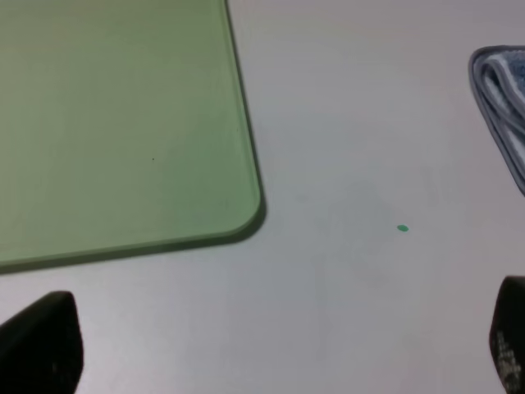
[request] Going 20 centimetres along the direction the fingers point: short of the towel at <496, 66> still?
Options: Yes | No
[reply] Yes
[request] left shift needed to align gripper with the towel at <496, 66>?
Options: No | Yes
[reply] No
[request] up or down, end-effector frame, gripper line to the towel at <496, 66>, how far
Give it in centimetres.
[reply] up by 0.8 centimetres
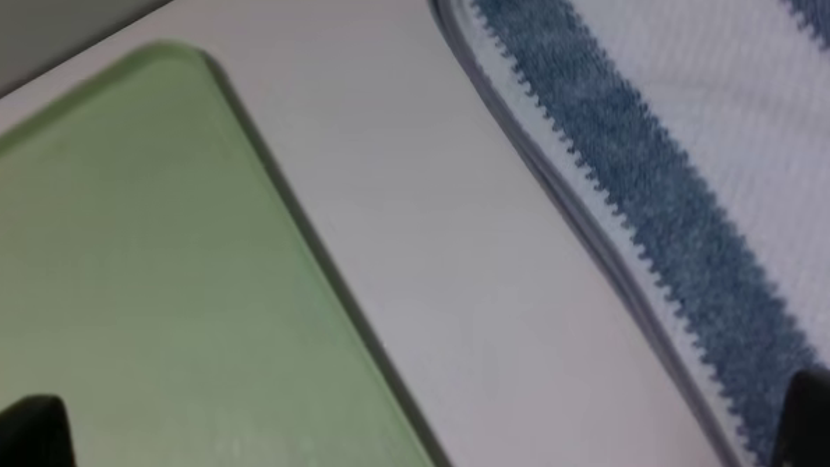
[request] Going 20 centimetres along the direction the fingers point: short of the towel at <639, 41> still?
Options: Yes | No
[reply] Yes
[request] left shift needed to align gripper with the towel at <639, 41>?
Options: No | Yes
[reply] No
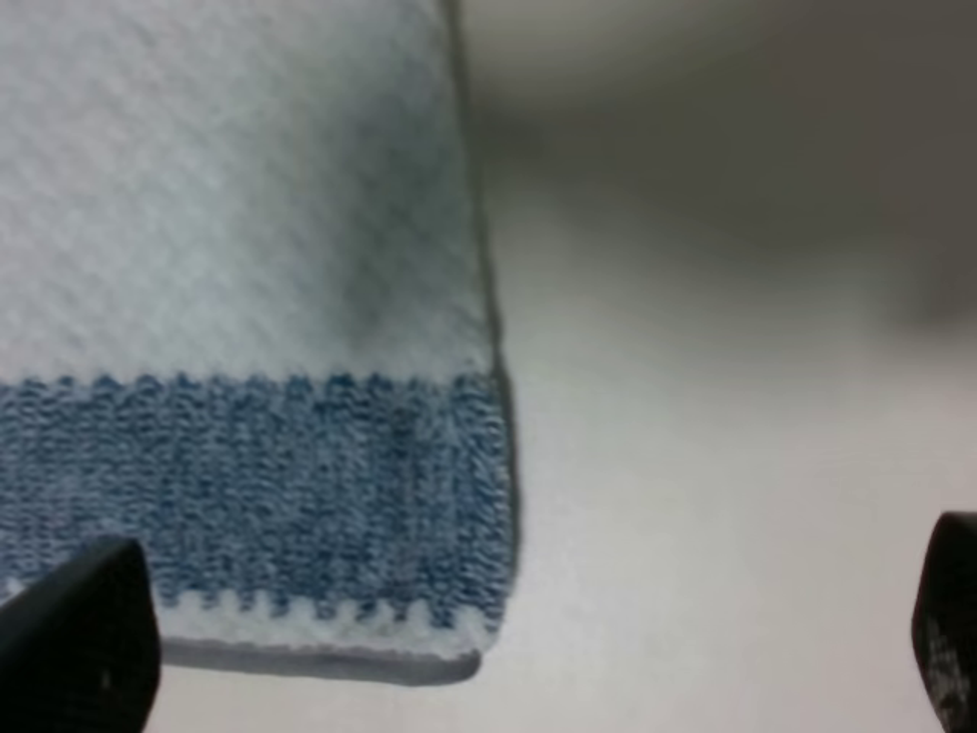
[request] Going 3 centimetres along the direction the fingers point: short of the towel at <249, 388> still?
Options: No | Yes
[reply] Yes
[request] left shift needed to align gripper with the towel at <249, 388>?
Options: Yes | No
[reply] Yes
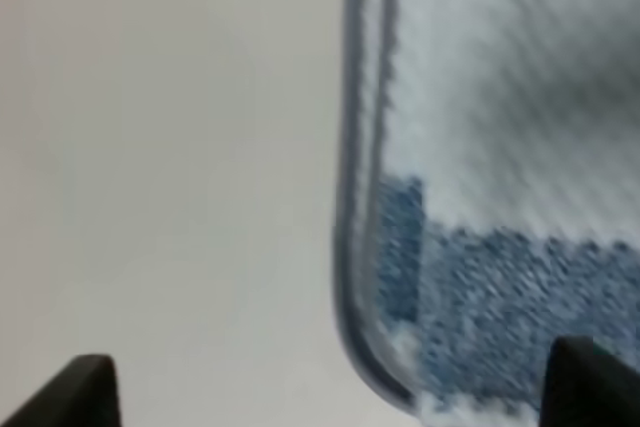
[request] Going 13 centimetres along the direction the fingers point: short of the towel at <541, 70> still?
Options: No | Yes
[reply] No
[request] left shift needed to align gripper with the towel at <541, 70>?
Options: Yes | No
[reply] No
